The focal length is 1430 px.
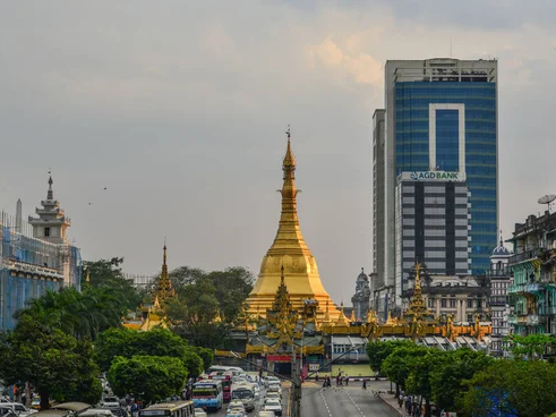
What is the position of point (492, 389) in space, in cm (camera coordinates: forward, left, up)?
(7184, -1077, -909)

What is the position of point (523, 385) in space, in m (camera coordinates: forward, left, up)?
(69.85, -12.02, -8.67)

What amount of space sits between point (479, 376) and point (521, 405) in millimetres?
4521

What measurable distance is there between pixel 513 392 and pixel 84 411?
2226 cm

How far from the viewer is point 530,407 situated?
6966 centimetres

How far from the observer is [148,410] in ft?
252

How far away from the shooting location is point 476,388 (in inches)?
2944

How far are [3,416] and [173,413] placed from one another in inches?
371

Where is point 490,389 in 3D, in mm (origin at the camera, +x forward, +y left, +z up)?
(71968, -10729, -9102)

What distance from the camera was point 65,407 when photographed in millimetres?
75344

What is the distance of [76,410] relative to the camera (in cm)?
7453

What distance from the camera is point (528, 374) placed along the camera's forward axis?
7022 centimetres

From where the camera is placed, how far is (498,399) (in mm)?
71719

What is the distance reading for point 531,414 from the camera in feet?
229

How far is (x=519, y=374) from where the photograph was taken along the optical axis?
70846mm
